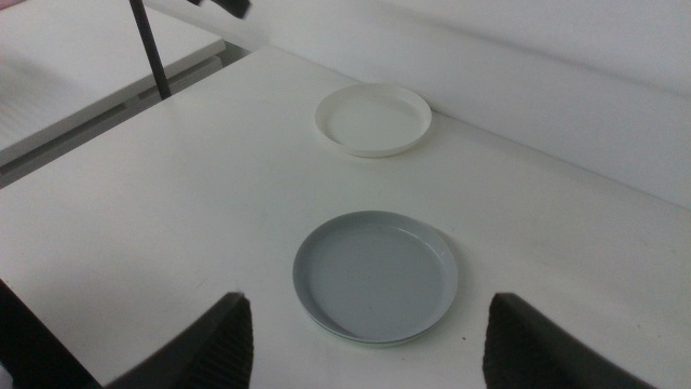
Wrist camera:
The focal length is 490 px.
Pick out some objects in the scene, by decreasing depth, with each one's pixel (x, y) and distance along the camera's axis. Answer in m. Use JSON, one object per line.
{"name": "white plate", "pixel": [360, 120], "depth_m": 0.769}
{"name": "gray plate", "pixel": [373, 277], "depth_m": 0.559}

